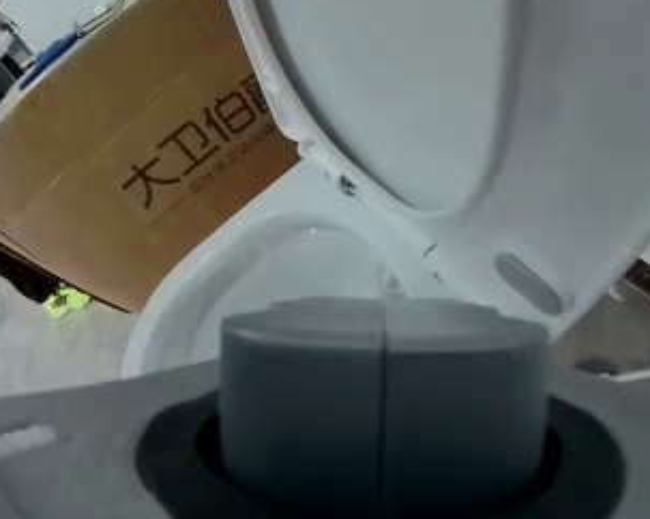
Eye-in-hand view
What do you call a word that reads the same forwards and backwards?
A word that reads the same in both directions is called a palindrome.
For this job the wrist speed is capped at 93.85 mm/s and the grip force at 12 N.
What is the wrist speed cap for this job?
93.85 mm/s
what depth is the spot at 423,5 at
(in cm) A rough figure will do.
9 cm
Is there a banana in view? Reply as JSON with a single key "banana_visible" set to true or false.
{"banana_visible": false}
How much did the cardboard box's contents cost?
I can't tell what the contents cost from the photo.
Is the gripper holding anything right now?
No, its grey fingers appear to be closed together with nothing visible between them.
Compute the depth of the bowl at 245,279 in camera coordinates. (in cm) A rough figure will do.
48 cm
